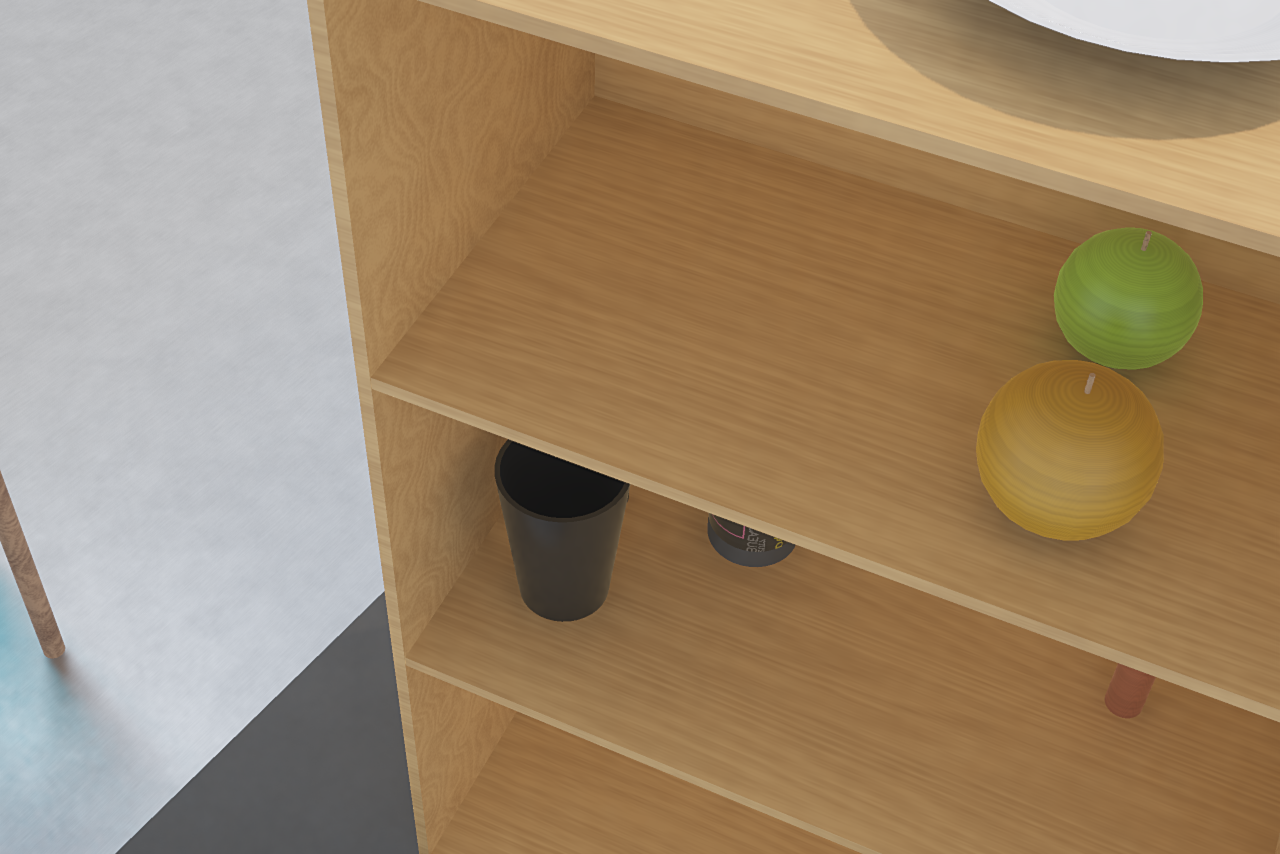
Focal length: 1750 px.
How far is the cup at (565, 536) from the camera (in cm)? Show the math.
Physical span ~ 6.5 cm
Opposite edges: (505, 524), (617, 547)
Apparent span = sqrt((617 - 505)**2 + (547 - 524)**2) = 114 px
Depth = focal length * physical span / apparent span = 1750 * 6.5 / 114 = 99.8 cm
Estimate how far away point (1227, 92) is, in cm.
61.9
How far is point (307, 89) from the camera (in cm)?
308.5
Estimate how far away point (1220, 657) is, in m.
0.736
